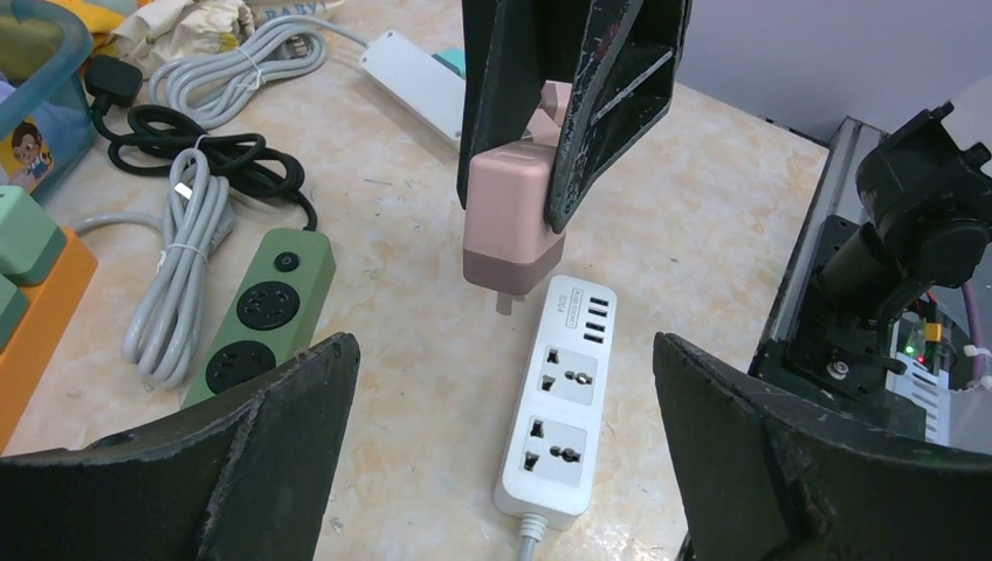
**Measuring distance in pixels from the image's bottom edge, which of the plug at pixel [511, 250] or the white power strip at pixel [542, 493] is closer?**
the white power strip

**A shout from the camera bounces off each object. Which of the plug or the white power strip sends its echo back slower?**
the white power strip

